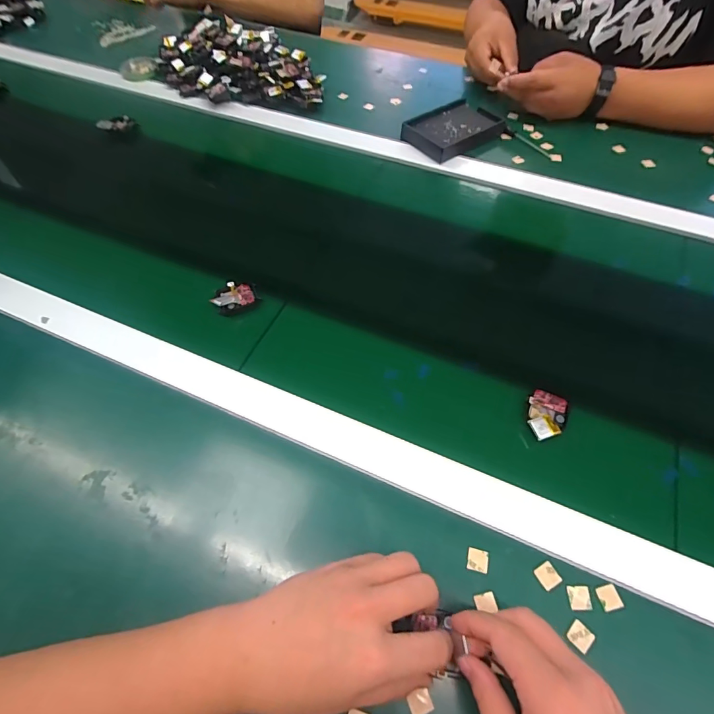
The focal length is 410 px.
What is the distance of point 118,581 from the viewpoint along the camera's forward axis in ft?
1.05

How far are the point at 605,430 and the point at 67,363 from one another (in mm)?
530

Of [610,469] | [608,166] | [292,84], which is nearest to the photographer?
[610,469]

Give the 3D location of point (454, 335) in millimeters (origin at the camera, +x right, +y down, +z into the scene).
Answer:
(232, -51, 977)

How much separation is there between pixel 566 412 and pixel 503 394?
0.06 meters

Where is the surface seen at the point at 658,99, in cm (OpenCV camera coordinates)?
(44.7, -38.2, 61.2)

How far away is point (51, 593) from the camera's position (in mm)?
320

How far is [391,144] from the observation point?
0.63 meters

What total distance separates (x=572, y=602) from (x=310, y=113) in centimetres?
72.0

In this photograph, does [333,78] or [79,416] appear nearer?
[79,416]

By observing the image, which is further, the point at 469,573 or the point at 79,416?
the point at 79,416

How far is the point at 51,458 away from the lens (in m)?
0.37

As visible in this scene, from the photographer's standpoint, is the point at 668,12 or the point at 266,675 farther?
the point at 668,12

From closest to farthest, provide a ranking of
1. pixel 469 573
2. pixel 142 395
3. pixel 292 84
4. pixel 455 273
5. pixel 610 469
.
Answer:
pixel 469 573 < pixel 610 469 < pixel 142 395 < pixel 292 84 < pixel 455 273

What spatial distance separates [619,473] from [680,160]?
53.3 cm

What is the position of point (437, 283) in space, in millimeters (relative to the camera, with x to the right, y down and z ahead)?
(186, -170, 952)

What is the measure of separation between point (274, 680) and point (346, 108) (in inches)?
29.33

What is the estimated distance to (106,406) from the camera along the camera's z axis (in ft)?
1.31

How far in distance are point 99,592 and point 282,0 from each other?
1100 millimetres

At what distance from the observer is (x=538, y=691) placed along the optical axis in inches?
8.45

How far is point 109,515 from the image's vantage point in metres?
0.34

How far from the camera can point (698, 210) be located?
55.4 cm

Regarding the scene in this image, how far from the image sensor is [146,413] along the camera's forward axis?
0.40 metres
